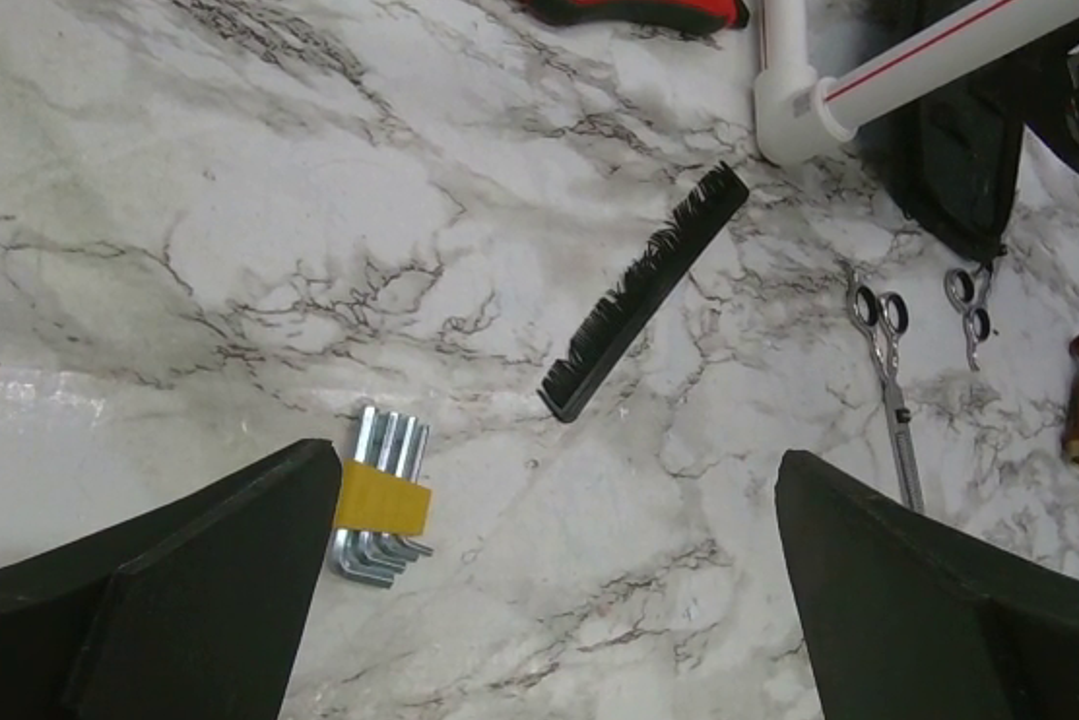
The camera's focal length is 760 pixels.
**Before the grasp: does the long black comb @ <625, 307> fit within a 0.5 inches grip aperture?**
no

